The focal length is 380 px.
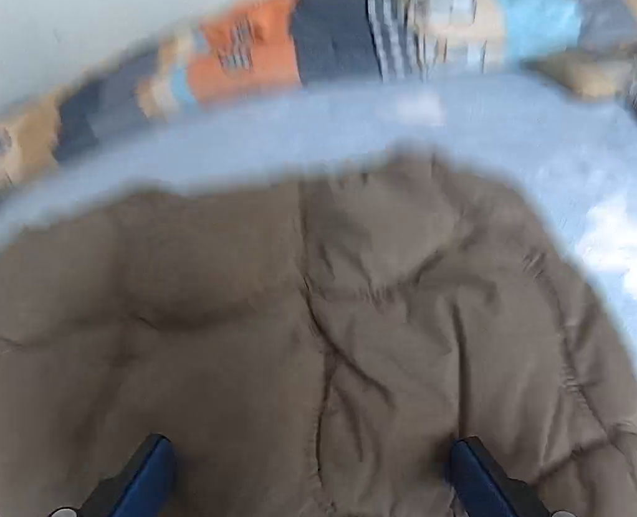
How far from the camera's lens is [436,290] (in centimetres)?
14.4

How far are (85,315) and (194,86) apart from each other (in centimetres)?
48.8

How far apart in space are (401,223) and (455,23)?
445mm

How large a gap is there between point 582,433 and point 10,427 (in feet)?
0.77

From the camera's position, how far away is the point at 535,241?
0.16 metres

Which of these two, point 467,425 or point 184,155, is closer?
point 467,425

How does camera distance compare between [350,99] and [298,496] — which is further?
[350,99]

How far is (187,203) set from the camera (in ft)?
0.65

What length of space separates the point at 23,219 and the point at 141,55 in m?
0.35

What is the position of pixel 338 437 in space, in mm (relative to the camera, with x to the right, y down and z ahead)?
(7, 56, 110)

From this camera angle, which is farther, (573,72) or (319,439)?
(573,72)

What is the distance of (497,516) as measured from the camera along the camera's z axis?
0.212 ft

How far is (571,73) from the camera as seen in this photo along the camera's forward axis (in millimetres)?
438

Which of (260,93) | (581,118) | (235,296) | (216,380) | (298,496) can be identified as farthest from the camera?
(260,93)

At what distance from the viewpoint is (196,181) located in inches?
17.04

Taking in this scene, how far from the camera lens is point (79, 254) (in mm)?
184

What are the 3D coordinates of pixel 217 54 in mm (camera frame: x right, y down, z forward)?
(-153, -329, 527)

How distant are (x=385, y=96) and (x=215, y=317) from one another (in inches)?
17.70

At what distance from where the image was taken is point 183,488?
0.10 m

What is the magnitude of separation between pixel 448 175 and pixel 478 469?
0.484 feet

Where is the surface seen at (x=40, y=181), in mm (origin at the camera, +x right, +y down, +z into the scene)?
(-540, -181, 599)

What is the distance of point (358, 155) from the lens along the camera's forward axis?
1.331 feet

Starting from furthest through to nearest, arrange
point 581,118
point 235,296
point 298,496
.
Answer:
point 581,118 → point 235,296 → point 298,496
